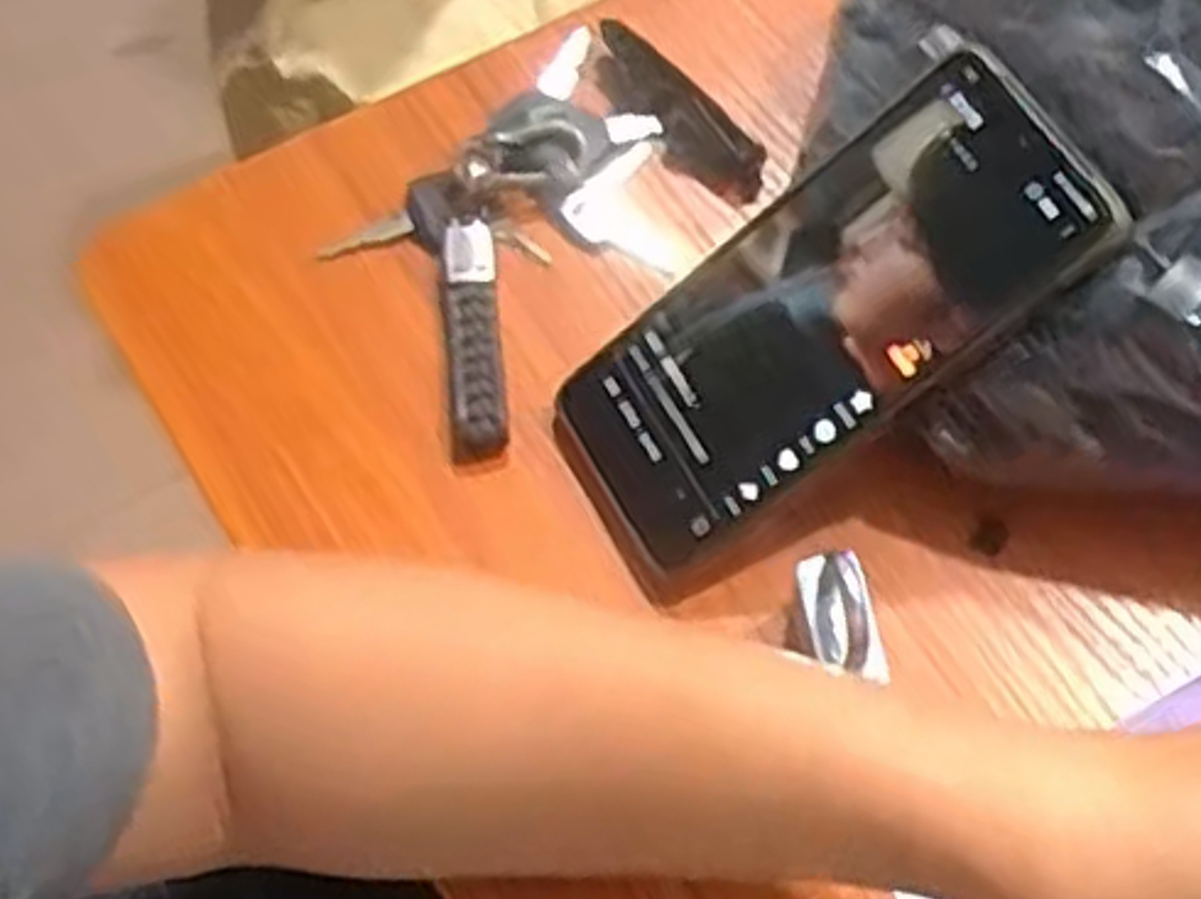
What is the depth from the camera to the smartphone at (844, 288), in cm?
40.2
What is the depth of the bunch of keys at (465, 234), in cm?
45.7
